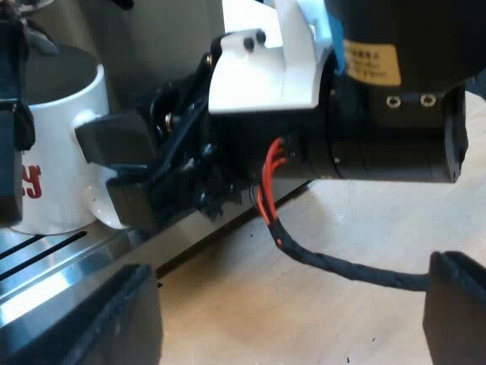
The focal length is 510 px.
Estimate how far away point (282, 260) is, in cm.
40.2
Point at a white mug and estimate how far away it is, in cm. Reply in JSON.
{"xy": [64, 191], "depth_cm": 31.9}
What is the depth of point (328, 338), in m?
0.351
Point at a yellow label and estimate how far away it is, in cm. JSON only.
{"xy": [371, 62], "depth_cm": 17.3}
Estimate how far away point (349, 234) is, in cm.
43.3
